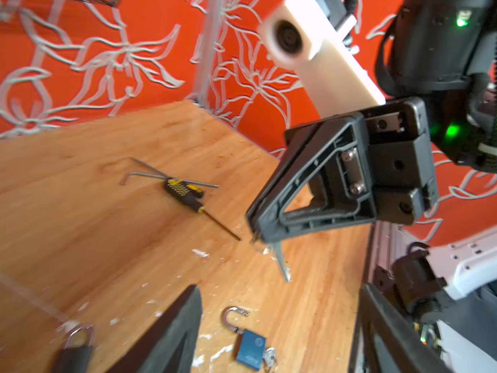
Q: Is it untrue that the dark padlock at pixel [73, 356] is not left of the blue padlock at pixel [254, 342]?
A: Yes.
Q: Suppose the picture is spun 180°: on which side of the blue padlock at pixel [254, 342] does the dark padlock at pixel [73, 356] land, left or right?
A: Right.
